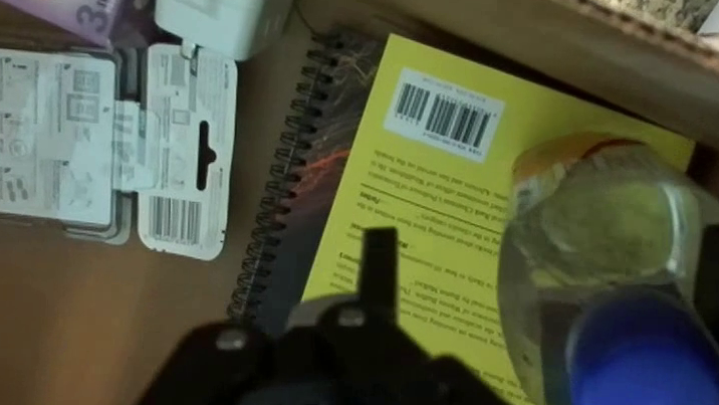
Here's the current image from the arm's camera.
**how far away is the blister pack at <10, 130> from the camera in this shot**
Roughly 36.9 centimetres

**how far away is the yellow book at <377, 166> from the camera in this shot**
Roughly 32.5 centimetres

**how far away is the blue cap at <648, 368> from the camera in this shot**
Roughly 13.7 centimetres

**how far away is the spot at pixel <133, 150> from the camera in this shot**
Roughly 36.2 centimetres

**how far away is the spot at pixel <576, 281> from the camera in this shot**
Roughly 17.7 centimetres

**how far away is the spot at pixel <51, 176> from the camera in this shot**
Roughly 37.1 centimetres

